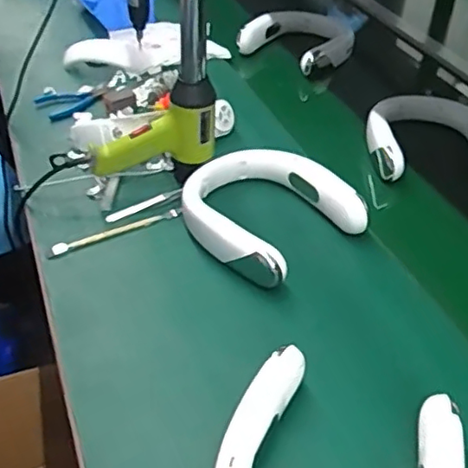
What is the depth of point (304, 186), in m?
0.721
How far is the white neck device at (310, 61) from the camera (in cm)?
118.0
